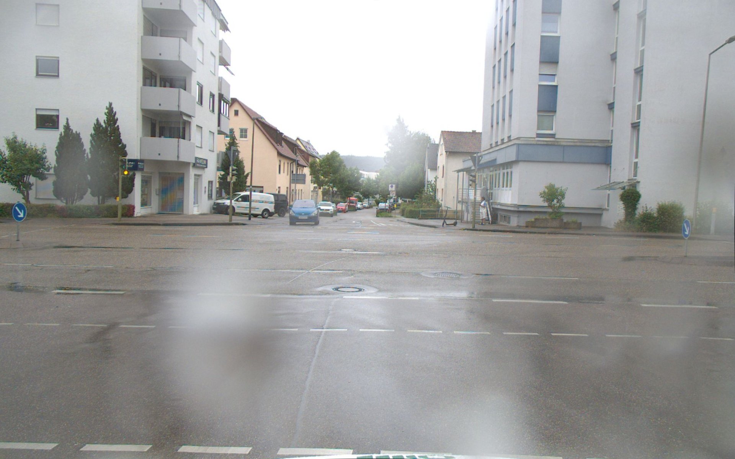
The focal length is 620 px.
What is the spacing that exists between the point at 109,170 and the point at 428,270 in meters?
22.8

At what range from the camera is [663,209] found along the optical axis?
3009 cm

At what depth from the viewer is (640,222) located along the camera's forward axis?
30.7m

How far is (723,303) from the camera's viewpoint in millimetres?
12660

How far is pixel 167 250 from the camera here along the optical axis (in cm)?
2016

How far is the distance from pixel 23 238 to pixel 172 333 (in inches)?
581

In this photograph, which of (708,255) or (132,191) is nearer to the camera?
(708,255)

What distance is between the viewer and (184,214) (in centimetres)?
3948

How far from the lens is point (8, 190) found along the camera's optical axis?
3457 centimetres

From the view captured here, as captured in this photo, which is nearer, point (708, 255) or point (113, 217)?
point (708, 255)

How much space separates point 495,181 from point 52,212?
96.4ft

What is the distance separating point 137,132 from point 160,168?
472 cm

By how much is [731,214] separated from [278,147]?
4770cm

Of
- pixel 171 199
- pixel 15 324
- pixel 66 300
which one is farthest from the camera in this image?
pixel 171 199

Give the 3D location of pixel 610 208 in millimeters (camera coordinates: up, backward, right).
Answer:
(970, -36223, 13853)

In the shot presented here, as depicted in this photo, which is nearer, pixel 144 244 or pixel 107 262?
pixel 107 262

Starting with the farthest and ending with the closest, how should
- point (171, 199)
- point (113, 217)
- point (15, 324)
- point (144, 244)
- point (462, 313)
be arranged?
point (171, 199) > point (113, 217) > point (144, 244) > point (462, 313) > point (15, 324)

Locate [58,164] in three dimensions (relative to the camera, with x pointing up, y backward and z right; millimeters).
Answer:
(3040, -31959, -16304)

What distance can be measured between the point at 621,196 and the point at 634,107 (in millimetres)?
5258

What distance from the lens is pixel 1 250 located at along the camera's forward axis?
19551mm

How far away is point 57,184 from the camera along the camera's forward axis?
31.7 meters

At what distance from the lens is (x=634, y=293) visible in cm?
1353

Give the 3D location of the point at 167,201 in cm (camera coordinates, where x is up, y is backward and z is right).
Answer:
(150, -3958, -1320)
